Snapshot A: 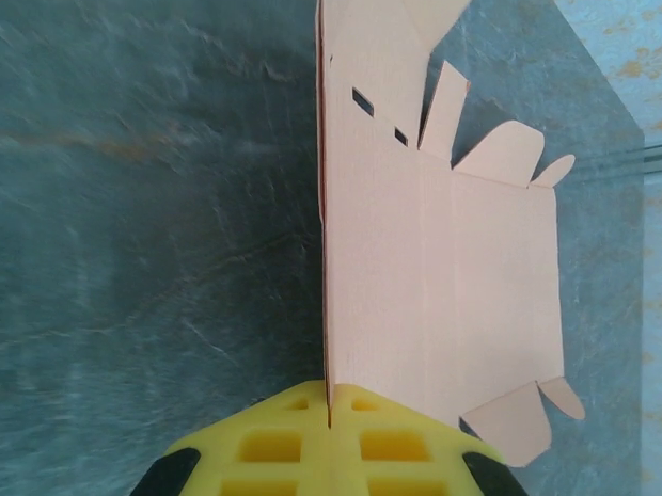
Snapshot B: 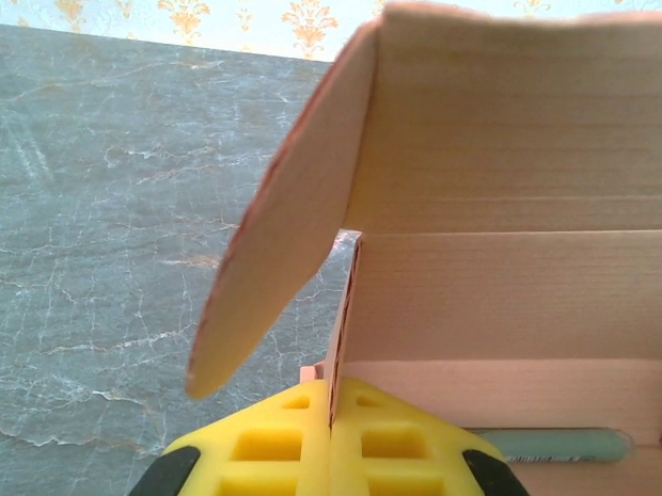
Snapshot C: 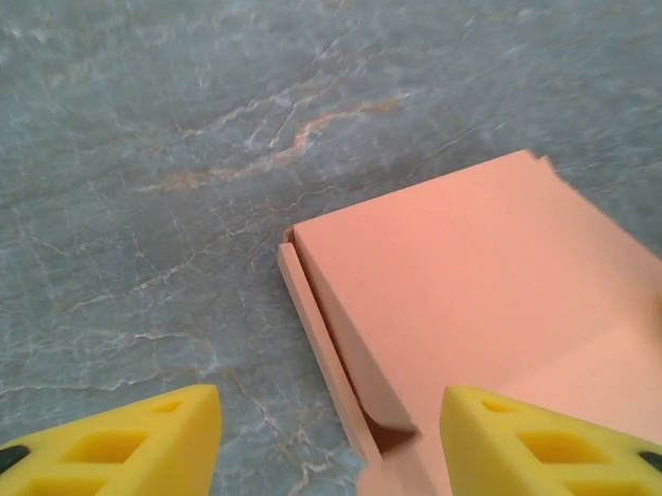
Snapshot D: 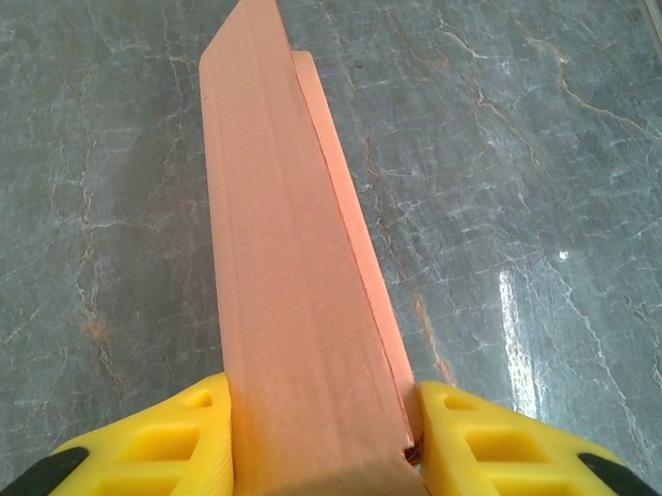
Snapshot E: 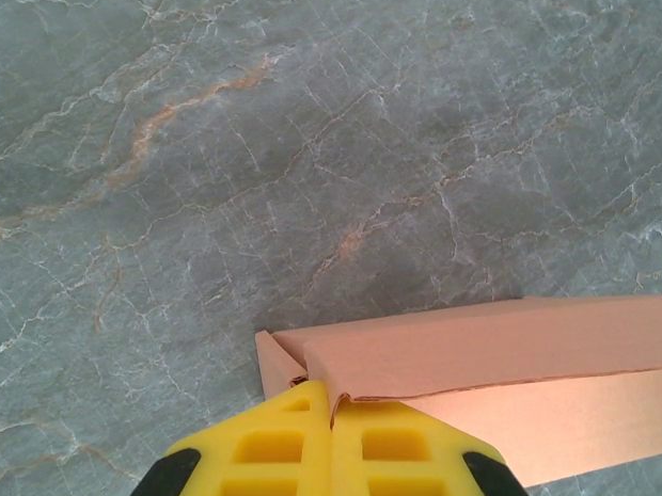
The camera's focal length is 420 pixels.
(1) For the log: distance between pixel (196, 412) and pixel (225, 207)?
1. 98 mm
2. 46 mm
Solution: 1
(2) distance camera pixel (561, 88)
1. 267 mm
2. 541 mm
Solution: 1
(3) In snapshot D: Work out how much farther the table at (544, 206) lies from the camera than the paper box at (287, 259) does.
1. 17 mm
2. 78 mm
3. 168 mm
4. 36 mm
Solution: 3
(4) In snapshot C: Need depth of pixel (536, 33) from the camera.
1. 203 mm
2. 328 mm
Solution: 2
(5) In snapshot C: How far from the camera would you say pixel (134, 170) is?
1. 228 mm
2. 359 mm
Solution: 1
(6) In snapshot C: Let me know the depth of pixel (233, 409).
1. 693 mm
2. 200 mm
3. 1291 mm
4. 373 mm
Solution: 2
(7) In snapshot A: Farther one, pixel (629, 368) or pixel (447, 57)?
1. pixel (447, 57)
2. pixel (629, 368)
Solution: 2
